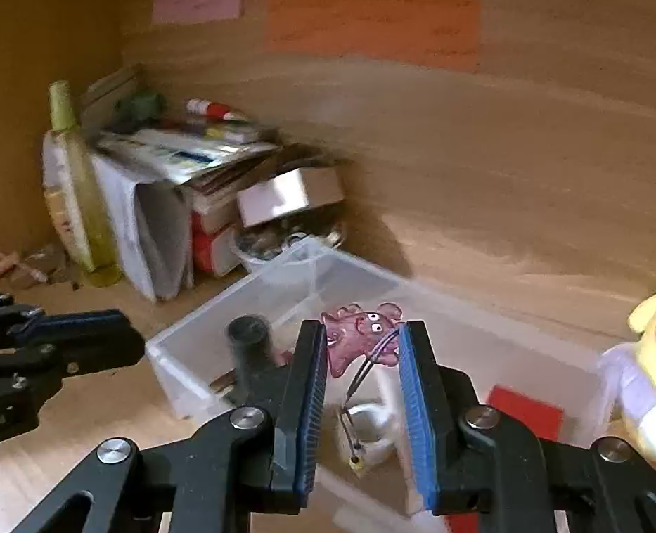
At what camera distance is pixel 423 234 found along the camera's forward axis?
39.8 cm

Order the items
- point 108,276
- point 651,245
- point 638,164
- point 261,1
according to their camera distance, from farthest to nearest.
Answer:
1. point 108,276
2. point 261,1
3. point 651,245
4. point 638,164

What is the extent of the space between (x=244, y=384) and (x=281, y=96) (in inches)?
11.08

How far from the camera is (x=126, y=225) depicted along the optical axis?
364 mm

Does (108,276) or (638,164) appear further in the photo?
(108,276)

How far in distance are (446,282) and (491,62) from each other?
21.0 cm

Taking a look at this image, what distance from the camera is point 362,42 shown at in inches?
13.05

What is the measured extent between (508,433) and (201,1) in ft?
1.568

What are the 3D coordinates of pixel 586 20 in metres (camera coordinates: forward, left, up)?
(0.229, -0.181, 0.171)

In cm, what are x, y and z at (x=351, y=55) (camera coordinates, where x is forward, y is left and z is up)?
(34.3, -1.8, 18.2)

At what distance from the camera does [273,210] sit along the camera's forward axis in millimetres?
375

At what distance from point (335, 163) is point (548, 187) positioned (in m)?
0.196

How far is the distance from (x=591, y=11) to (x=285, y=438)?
12.56 inches

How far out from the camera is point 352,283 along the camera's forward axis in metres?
0.342

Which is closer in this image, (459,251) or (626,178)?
(626,178)

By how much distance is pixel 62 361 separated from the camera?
0.149 m

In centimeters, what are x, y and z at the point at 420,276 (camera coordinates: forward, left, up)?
(42.1, -9.1, -1.1)

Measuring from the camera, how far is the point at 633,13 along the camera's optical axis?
0.677 feet

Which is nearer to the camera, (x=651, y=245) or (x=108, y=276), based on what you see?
(x=651, y=245)

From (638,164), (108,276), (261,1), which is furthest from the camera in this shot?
(108,276)

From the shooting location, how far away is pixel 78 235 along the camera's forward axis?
39.7cm

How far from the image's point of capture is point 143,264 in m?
0.373

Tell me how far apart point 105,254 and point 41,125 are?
0.195 meters
